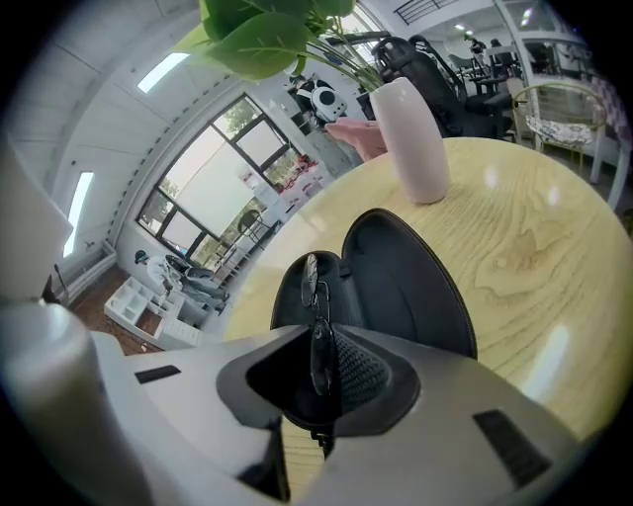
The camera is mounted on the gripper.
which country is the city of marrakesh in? marrakesh is in morocco.
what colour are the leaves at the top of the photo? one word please green
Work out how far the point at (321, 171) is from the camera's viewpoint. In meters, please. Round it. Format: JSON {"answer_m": 2.5}
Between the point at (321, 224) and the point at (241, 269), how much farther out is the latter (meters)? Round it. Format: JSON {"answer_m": 2.5}
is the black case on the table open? yes, the black case is lying open.
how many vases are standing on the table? just one
